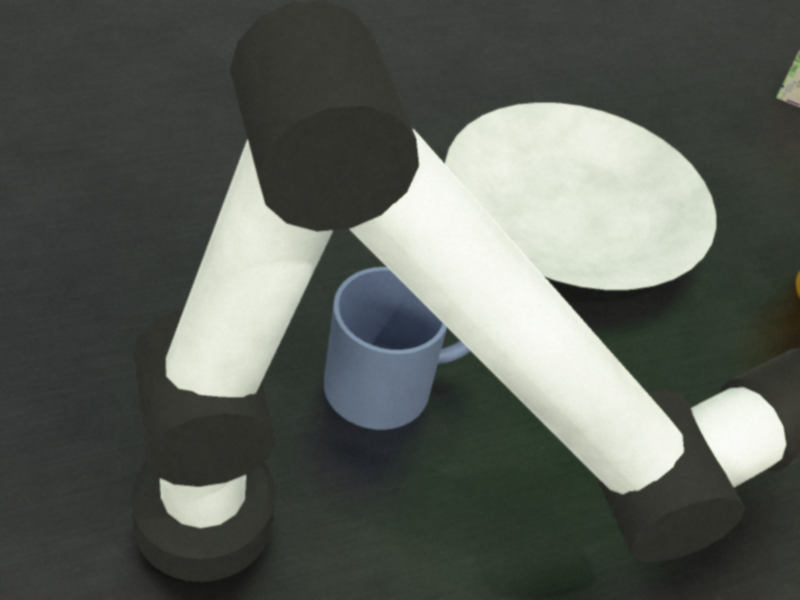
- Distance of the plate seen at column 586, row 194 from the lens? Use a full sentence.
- The plate seen at column 586, row 194 has a depth from the camera of 85.9 cm.
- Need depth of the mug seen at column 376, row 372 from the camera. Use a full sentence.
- In this image, the depth of the mug seen at column 376, row 372 is roughly 63.1 cm.
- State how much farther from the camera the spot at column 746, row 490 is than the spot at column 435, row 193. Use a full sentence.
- Relative to the camera, the spot at column 746, row 490 is deeper than the spot at column 435, row 193 by 26.9 cm.
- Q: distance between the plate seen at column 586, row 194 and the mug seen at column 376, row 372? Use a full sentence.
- Taking depth into account, the plate seen at column 586, row 194 and the mug seen at column 376, row 372 are 31.4 cm apart.
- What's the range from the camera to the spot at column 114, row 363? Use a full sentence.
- The spot at column 114, row 363 is at a depth of 68.2 cm.
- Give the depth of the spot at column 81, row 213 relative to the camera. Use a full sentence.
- The distance from the camera to the spot at column 81, row 213 is 77.1 cm.
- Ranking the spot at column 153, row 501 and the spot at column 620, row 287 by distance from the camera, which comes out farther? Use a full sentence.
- Between the spot at column 153, row 501 and the spot at column 620, row 287, the object deeper in the scene is the spot at column 620, row 287.
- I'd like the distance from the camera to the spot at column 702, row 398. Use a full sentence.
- As far as I can tell, the spot at column 702, row 398 is 73.1 cm from the camera.
